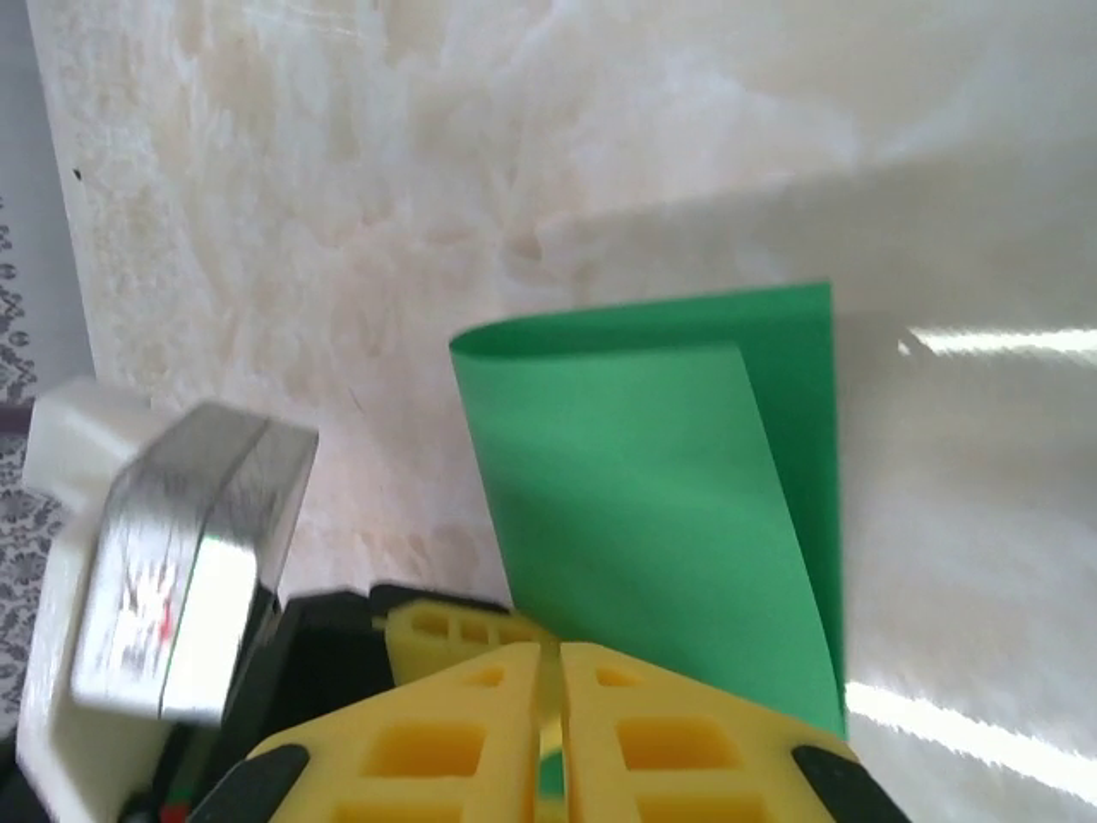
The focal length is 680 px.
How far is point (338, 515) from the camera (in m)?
0.28
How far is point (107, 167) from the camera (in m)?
0.44
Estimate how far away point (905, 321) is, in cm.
11.4
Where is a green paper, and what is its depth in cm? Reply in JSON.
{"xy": [595, 403], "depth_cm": 12.3}
